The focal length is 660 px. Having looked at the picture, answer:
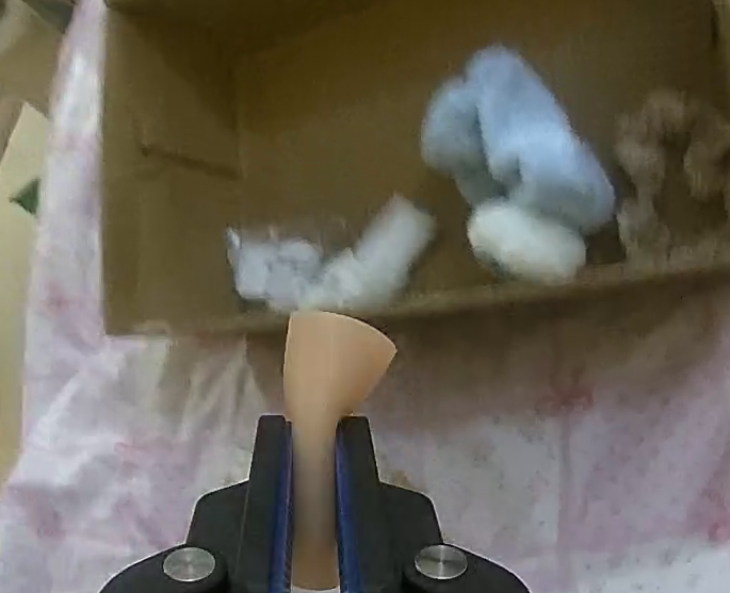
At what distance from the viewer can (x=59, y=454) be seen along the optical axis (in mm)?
399

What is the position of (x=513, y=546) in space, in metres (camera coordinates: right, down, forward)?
(0.059, 0.098, 0.240)

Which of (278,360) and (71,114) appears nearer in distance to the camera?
(278,360)

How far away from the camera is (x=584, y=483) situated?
0.771 ft

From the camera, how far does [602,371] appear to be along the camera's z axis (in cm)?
25.2

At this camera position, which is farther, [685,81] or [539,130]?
[685,81]

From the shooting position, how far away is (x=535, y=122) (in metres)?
0.239

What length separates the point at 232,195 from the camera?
1.244 feet

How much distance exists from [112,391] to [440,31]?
294 mm

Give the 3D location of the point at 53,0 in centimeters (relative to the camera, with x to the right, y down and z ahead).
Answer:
(-32.3, -31.1, 58.2)

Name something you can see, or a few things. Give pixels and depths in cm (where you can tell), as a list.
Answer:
- small clear packet (271,262)
- light-blue plush toy (517,150): 23.3 cm
- white sock (384,252): 31.2 cm
- brown scrunchie (677,162): 25.4 cm
- box (435,295)

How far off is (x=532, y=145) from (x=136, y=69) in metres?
0.217

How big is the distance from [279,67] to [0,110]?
100.04 inches

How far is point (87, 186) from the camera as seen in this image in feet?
1.592

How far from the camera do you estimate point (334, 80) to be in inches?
13.97

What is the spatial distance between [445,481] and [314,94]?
0.733ft

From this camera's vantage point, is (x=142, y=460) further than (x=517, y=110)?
Yes

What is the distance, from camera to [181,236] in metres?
0.340
